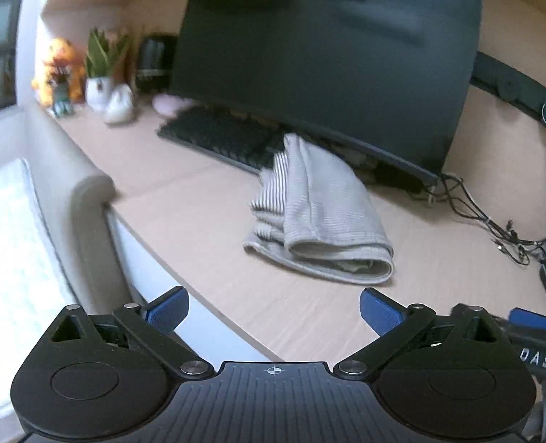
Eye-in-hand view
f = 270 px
[request] Check if the surface at (55, 155) is closer to camera than the surface at (59, 338). Answer yes or no.
[reply] no
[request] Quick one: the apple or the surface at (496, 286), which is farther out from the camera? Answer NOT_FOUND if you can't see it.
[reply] NOT_FOUND
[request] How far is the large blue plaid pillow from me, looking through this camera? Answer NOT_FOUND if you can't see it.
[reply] NOT_FOUND
[request] Could you work out the distance between the keyboard located at (218, 138) and the surface at (145, 222)? Answer NOT_FOUND if you can't see it.
[reply] Looks like 10.4 in.
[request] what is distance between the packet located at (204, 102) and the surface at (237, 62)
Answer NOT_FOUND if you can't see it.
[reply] NOT_FOUND
